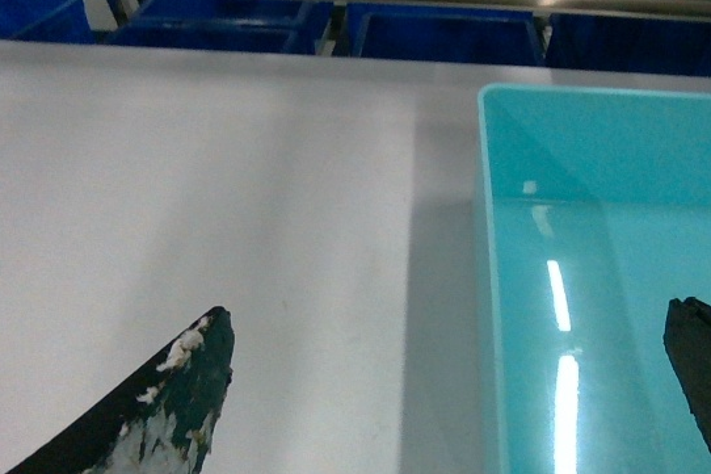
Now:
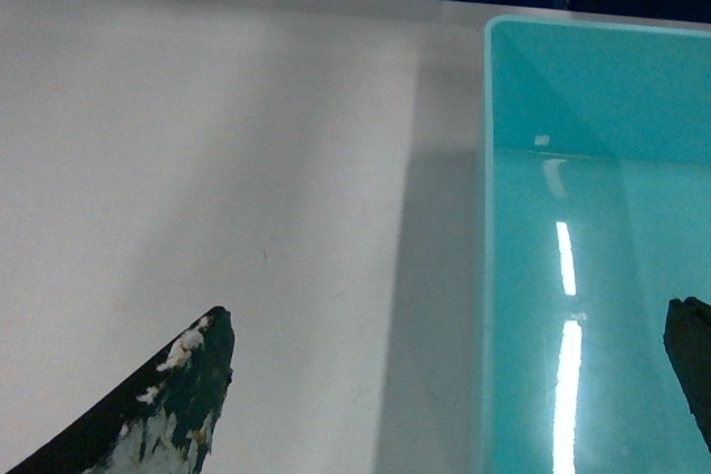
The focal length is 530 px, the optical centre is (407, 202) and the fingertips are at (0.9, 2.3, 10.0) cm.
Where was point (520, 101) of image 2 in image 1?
[511, 156]
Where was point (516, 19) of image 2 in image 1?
[506, 86]
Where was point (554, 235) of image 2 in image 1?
[546, 275]
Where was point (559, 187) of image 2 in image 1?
[548, 230]
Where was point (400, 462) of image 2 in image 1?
out of view
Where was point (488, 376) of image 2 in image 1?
[501, 405]
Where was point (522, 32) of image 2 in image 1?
[513, 97]
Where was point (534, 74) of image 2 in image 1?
[524, 132]
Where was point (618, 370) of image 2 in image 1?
[613, 397]
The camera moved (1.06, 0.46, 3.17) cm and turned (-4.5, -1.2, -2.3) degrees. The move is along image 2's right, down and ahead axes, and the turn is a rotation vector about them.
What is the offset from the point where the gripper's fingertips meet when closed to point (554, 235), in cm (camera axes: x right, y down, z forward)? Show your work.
Match in image 1: (546, 275)
Lens distortion: small
Corrected for the turn = (546, 275) rotated by (4.5, 1.2, 2.3) degrees = (555, 239)
Shift in y = 239 − 235 = 4 px, too small to triangulate
Estimated depth ≈ 31.8 cm
Right of the camera = (x − centre x) × depth / focal length = (554 − 407) × 31.8 / 530 = 8.8 cm
Down from the camera = (y − centre y) × depth / focal length = (235 − 202) × 31.8 / 530 = 2.0 cm
Offset = (right, down, depth) − fingertips = (8.8, 2.0, 31.8) − (0.9, 2.3, 10.0) = (7.9, -0.3, 21.8) cm
If I closed now, would that point be between the fingertips? no
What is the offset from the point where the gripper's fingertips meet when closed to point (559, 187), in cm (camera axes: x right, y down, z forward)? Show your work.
Match in image 1: (548, 230)
Lens distortion: small
Corrected for the turn = (548, 230) rotated by (4.5, 1.2, 2.3) degrees = (559, 194)
Shift in y = 194 − 187 = 7 px, too small to triangulate
Estimated depth ≈ 33.6 cm
Right of the camera = (x − centre x) × depth / focal length = (559 − 407) × 33.6 / 530 = 9.6 cm
Down from the camera = (y − centre y) × depth / focal length = (187 − 202) × 33.6 / 530 = -1.0 cm
Offset = (right, down, depth) − fingertips = (9.6, -1.0, 33.6) − (0.9, 2.3, 10.0) = (8.7, -3.3, 23.6) cm
If I closed now, would that point be between the fingertips? no
